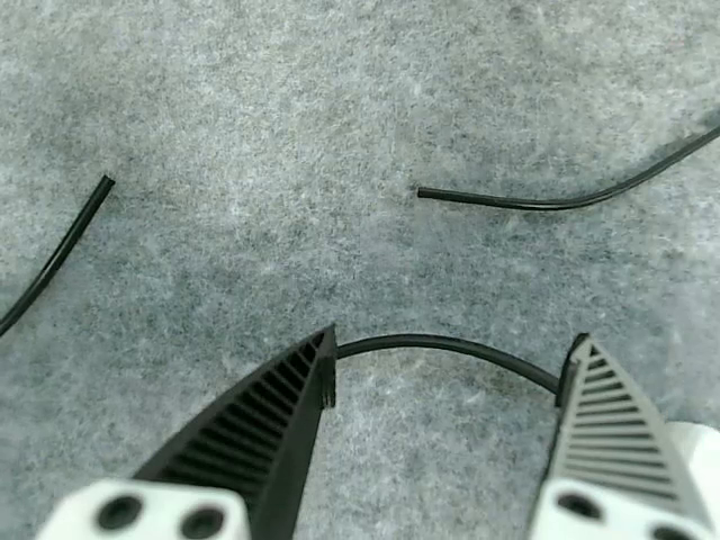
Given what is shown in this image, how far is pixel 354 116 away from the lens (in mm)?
187

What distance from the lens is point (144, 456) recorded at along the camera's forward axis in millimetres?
171

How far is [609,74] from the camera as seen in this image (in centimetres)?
18.3

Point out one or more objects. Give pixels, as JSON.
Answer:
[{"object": "curved black cord", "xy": [428, 340]}]

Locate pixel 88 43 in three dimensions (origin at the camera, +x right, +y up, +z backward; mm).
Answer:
(-107, 90, -201)

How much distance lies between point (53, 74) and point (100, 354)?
11.3 centimetres

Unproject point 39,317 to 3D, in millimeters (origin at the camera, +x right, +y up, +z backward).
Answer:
(-114, -17, -182)

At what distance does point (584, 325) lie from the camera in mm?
164

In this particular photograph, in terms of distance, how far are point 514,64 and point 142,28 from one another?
0.144 m

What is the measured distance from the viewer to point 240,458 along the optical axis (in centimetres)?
8.7

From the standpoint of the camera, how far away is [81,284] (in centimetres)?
18.3

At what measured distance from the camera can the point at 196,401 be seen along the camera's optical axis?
17.2cm

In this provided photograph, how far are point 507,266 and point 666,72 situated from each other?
0.092 metres

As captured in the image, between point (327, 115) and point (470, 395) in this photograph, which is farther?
point (327, 115)

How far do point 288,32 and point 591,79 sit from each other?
11.4 cm

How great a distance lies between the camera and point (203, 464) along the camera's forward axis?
8.5cm

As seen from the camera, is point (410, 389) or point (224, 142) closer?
point (410, 389)
